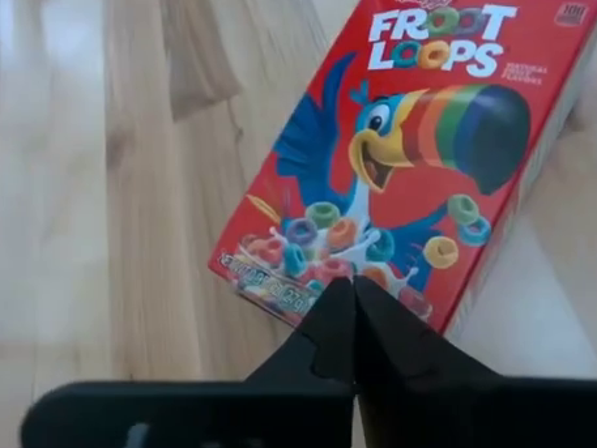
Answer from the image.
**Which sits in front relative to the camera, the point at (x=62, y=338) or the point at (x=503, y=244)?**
point at (x=503, y=244)

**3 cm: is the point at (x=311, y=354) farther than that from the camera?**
Yes

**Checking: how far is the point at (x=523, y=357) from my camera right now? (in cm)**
12.8

